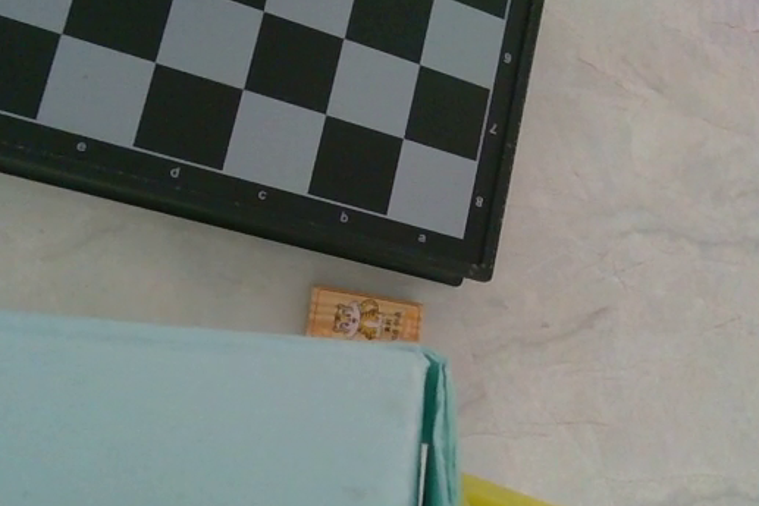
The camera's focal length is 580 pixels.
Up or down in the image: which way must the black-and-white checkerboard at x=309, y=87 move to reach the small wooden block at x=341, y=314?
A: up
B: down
B
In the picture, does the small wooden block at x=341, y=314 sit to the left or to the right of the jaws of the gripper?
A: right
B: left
B
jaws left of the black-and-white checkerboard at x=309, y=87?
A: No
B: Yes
A
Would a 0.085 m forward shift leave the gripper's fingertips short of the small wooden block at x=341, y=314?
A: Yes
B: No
A
